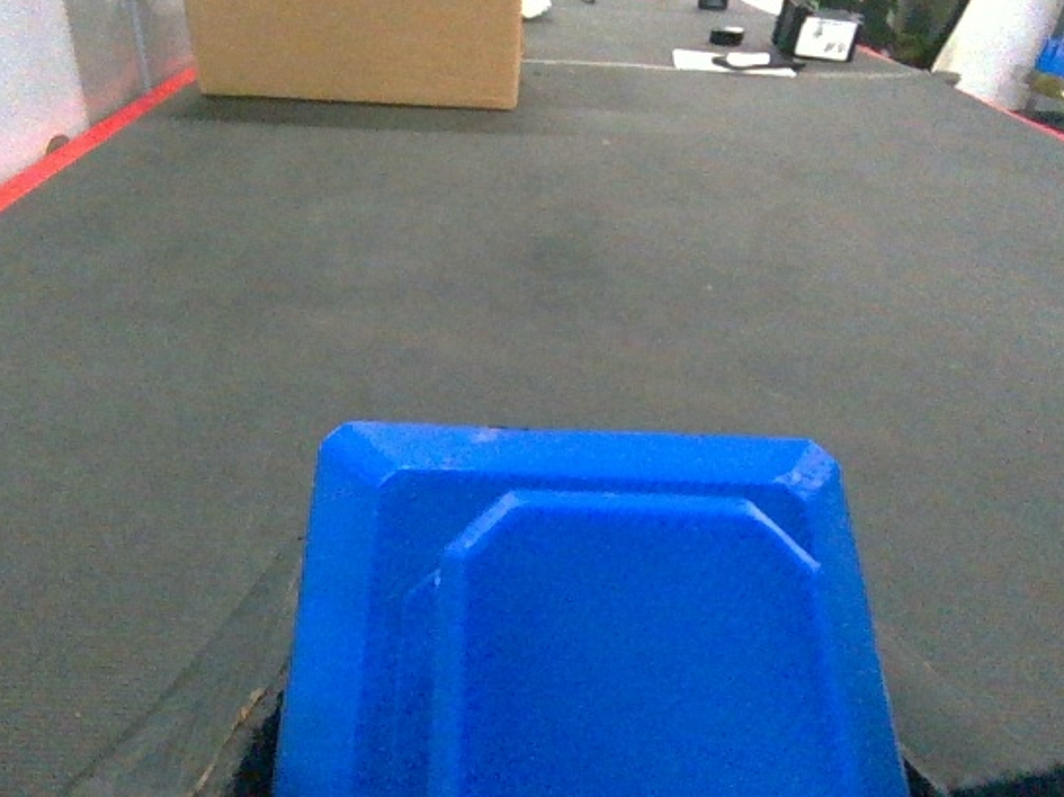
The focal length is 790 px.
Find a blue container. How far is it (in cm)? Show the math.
Location: (544, 612)
Opposite edges: (299, 609), (866, 609)
Size in pixels = 866 - 299 = 567 px
Actual size ≈ 4.7 cm
Distance = focal length * actual size / size in pixels = 790 * 4.7 / 567 = 6.5 cm
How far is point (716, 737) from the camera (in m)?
0.062
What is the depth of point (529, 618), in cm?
6.1
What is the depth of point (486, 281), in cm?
65.8
